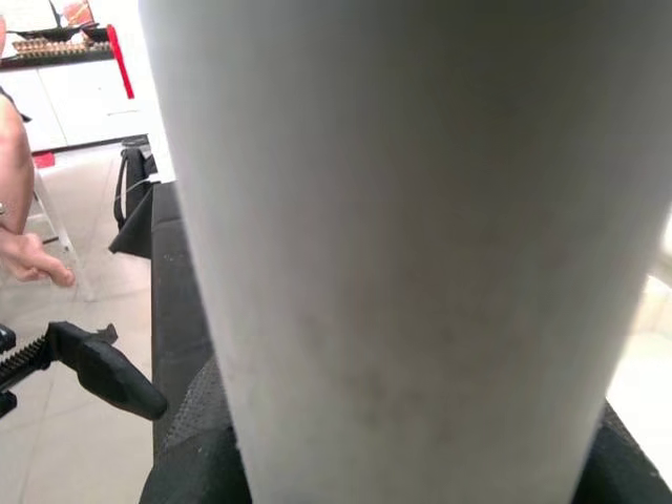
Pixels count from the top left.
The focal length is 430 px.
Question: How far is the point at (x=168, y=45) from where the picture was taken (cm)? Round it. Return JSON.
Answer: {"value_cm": 4}

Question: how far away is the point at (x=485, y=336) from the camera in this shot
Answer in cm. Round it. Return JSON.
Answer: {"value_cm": 5}

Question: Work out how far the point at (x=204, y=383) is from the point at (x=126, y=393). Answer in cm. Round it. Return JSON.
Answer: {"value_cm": 19}

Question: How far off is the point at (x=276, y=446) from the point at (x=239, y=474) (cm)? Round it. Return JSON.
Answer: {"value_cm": 1}

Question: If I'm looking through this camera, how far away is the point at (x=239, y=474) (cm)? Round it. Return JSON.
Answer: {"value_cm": 6}

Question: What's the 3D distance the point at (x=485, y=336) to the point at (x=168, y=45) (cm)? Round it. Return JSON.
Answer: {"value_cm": 5}

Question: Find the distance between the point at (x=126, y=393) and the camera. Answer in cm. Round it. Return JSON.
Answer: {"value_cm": 23}

